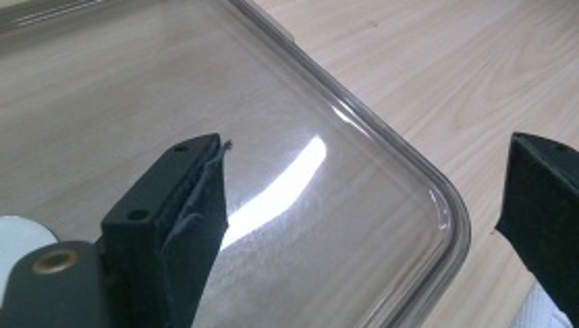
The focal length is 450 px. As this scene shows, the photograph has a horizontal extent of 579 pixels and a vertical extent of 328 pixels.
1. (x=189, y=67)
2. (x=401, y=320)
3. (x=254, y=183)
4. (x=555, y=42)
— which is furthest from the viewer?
(x=555, y=42)

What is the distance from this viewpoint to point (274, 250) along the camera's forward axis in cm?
17.0

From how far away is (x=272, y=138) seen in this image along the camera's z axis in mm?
199

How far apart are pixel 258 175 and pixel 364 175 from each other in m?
0.047

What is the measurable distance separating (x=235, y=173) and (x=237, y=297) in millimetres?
50

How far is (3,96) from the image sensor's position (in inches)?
7.02

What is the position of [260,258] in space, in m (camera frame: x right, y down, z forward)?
(-0.010, 0.034, 0.167)

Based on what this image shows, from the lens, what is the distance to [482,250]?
19.2 centimetres

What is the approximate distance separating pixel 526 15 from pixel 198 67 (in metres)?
0.253

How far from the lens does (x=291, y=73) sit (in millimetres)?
223

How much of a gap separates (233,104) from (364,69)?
79mm

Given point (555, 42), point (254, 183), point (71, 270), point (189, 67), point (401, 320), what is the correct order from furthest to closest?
point (555, 42), point (189, 67), point (254, 183), point (401, 320), point (71, 270)

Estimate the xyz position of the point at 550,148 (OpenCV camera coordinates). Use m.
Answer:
(0.053, -0.003, 0.087)

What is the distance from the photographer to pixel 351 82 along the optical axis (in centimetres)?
23.2

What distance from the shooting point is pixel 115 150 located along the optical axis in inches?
6.98

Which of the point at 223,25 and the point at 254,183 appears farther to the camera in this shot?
the point at 223,25

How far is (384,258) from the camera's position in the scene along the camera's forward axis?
0.178m

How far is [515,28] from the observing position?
0.304 m

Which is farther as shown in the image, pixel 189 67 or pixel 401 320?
pixel 189 67

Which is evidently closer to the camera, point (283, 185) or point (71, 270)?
point (71, 270)

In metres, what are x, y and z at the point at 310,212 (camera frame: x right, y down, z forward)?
(0.009, 0.019, 0.182)

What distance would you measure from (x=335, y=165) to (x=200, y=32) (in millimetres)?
96

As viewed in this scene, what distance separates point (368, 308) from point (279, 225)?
0.147 feet
